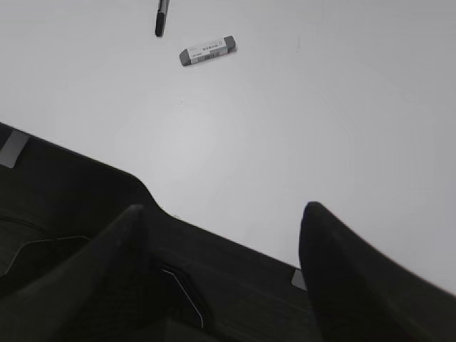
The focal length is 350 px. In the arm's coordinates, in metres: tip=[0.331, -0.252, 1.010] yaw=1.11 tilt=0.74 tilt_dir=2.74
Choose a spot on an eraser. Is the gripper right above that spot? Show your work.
Eraser: pixel (212, 49)
Going straight down, the gripper lands at: (238, 264)
Gap right in the image ~ -0.021 m
Gap up in the image ~ 0.222 m
Image right, in the arm's axes = (cos(yaw), sin(yaw)) = (cos(1.11), sin(1.11)) = (0.445, 0.896)
Image up, in the arm's axes = (-sin(yaw), cos(yaw)) = (-0.896, 0.445)
Move = gap right * image right + gap up * image up = -0.021 * (0.445, 0.896) + 0.222 * (-0.896, 0.445) = (-0.208, 0.080) m
Target = tip + move = (0.331, -0.252) + (-0.208, 0.080) = (0.123, -0.172) m
Length of the move = sqrt((-0.208)**2 + 0.080**2) = 0.223 m
Lined up (within 0.02 m)? 0.223 >= 0.02, so no
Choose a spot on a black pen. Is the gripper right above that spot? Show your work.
Black pen: pixel (159, 28)
Going straight down, the gripper lands at: (238, 264)
Gap right in the image ~ -0.084 m
Gap up in the image ~ 0.254 m
Image right, in the arm's axes = (cos(yaw), sin(yaw)) = (cos(1.11), sin(1.11)) = (0.445, 0.896)
Image up, in the arm's axes = (-sin(yaw), cos(yaw)) = (-0.896, 0.445)
Move = gap right * image right + gap up * image up = -0.084 * (0.445, 0.896) + 0.254 * (-0.896, 0.445) = (-0.265, 0.038) m
Target = tip + move = (0.331, -0.252) + (-0.265, 0.038) = (0.066, -0.214) m
Length of the move = sqrt((-0.265)**2 + 0.038**2) = 0.268 m
Lined up (within 0.02 m)? 0.268 >= 0.02, so no
